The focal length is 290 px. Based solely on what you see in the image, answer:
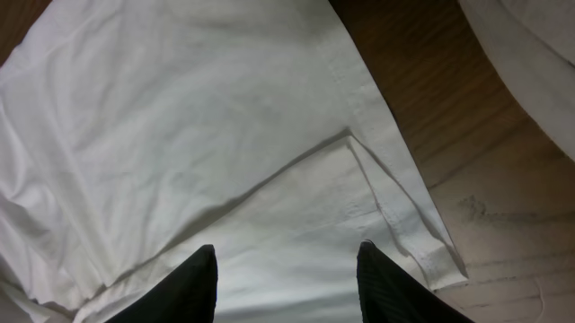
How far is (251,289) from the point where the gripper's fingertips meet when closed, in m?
0.184

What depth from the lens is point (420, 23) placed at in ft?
0.505

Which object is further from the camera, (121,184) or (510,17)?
(121,184)

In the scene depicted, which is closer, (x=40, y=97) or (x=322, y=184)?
(x=322, y=184)

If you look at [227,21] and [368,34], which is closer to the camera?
[368,34]

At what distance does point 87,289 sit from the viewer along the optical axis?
34.0 centimetres

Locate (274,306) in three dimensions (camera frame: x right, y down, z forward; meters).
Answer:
(-0.009, 0.129, 0.256)

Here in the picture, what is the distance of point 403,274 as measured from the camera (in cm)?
7.1

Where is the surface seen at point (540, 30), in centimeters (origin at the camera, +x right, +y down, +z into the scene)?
(11.0, -5.6, 12.4)

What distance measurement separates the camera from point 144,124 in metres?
0.232

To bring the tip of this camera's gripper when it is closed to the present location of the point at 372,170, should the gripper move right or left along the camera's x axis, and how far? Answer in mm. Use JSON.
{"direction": "right", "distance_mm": 57}

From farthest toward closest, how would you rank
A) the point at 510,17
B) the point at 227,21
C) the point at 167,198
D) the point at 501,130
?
the point at 167,198 → the point at 227,21 → the point at 501,130 → the point at 510,17

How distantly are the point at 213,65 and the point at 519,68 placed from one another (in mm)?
174

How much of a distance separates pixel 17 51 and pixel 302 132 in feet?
0.840

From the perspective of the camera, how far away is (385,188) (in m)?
0.190

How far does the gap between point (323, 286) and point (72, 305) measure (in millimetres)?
335

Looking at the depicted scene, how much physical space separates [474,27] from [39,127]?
1.156 feet

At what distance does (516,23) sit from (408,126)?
0.067 m

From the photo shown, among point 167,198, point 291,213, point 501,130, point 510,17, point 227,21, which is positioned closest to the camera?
point 510,17

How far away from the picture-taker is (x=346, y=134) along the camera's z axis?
0.186 metres

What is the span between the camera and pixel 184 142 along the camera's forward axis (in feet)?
0.742

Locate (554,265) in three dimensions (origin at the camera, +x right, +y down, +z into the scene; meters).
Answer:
(0.163, 0.063, 0.174)

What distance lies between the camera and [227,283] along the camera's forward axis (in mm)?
264

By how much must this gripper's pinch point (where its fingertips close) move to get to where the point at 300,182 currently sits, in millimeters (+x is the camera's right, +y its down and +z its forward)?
(11, -19, 112)

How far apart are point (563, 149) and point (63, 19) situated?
34.0 cm

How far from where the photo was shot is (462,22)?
14.9 cm

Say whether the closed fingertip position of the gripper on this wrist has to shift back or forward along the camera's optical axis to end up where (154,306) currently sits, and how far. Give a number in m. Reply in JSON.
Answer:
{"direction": "back", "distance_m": 0.037}
